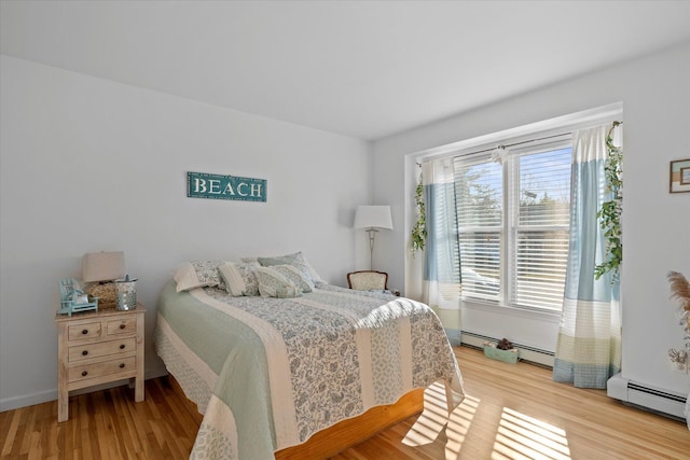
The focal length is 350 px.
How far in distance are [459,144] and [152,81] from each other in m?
3.12

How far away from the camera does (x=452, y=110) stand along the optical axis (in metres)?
3.71

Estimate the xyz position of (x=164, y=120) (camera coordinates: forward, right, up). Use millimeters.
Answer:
(3262, -1666, 1014)

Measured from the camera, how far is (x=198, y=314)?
231 cm

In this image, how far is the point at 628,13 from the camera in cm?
210

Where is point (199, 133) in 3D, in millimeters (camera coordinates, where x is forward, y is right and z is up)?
(3463, -1420, 950)

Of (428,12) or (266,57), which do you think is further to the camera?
(266,57)

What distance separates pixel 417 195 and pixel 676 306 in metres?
2.65

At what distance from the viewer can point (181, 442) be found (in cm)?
214

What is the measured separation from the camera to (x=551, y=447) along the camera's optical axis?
6.93 feet

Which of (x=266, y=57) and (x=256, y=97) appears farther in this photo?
(x=256, y=97)

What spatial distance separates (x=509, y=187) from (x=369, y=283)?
1.94 metres

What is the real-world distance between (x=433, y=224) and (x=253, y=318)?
9.25 feet

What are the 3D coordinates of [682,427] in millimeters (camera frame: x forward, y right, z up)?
(2320, 2218, -1295)

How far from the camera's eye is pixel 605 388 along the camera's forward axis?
2900 mm

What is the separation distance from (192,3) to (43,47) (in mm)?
1341

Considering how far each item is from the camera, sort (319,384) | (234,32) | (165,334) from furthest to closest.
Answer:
(165,334), (234,32), (319,384)

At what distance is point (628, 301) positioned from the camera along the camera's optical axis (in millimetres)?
2684

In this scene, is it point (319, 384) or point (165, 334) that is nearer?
point (319, 384)

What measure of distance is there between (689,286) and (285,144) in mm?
3662

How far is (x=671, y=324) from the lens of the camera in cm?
248

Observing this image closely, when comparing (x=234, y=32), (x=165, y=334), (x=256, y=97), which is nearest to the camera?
(x=234, y=32)

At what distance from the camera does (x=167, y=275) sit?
325 centimetres
